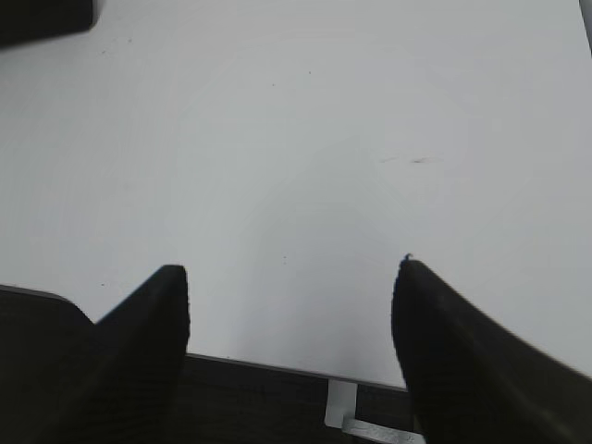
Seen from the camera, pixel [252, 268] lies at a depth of 33 centimetres.
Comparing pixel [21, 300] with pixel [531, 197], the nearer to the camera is pixel [21, 300].
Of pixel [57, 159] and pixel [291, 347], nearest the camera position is pixel [291, 347].
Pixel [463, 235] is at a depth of 35 centimetres.
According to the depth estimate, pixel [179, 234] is 33 centimetres from the camera.
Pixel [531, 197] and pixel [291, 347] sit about 22 centimetres from each other.
